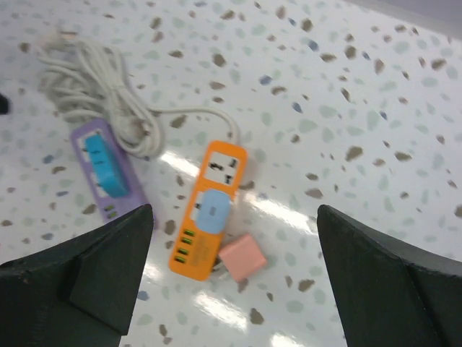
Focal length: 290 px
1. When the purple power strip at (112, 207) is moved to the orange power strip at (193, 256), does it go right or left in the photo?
Right.
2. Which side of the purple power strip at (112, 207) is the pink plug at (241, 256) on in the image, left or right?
Right.
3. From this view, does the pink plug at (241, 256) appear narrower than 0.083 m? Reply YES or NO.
YES.
